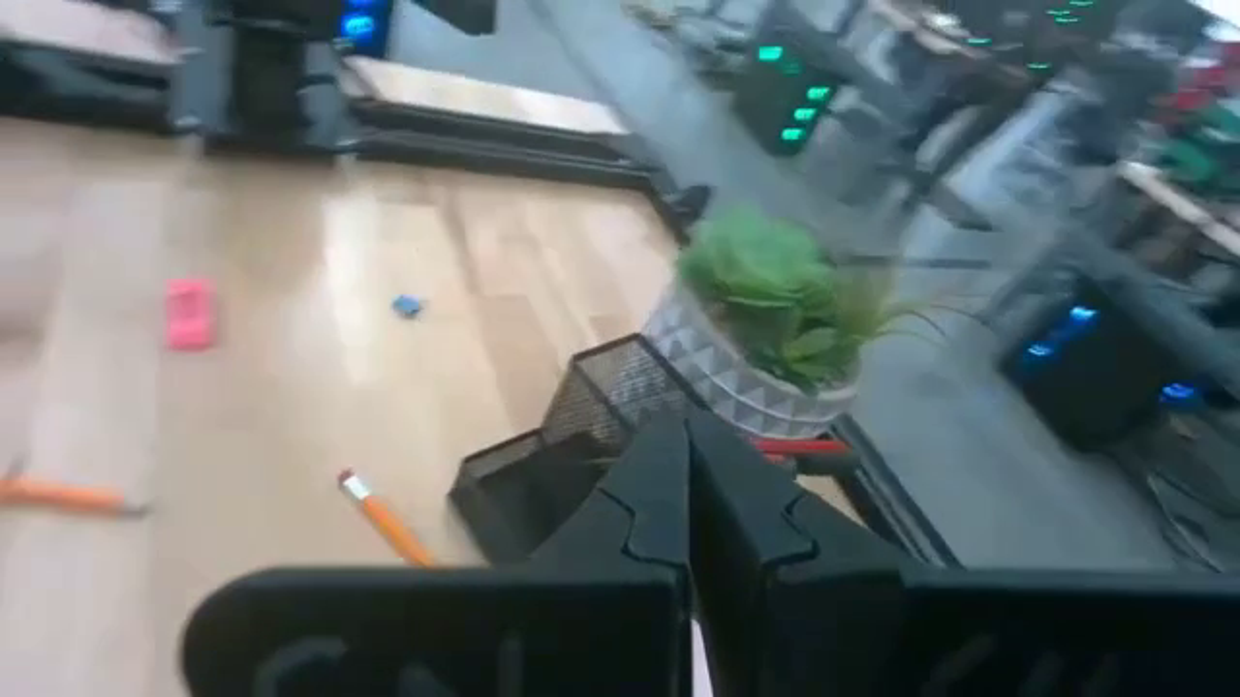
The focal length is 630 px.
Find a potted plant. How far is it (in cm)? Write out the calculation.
Position in the image: (764, 322)
Edge pixels: (676, 267), (855, 383)
Size in the image = sqrt((855 - 676)^2 + (383 - 267)^2) = 213 px
True size ≈ 12.4 cm
Depth = focal length * true size / size in the image = 630 * 12.4 / 213 = 36.7 cm
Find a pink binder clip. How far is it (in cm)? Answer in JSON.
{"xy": [190, 330], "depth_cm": 35.6}
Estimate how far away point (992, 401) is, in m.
2.527
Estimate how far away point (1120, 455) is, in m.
2.597
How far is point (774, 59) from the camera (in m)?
3.468
